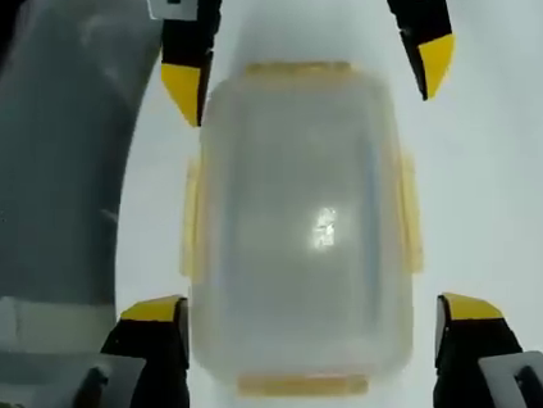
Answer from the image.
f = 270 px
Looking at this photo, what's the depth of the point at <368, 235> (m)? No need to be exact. 0.19 m
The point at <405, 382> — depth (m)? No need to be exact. 0.16 m
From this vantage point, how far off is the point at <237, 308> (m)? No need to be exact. 0.19 m
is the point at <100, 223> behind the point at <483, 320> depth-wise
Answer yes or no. yes
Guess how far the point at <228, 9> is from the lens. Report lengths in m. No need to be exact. 0.26 m
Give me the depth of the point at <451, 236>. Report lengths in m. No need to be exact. 0.18 m
